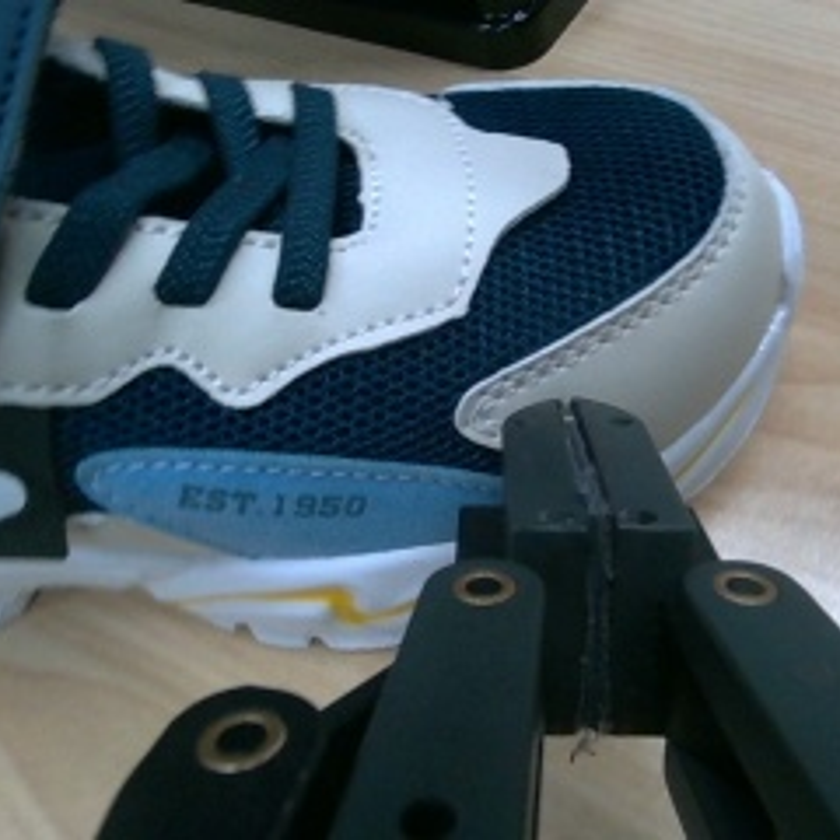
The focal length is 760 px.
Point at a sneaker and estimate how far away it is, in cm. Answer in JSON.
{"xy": [176, 306], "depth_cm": 10.9}
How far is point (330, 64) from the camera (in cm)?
22.2
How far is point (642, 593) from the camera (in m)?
0.076
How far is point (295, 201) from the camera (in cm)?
11.3
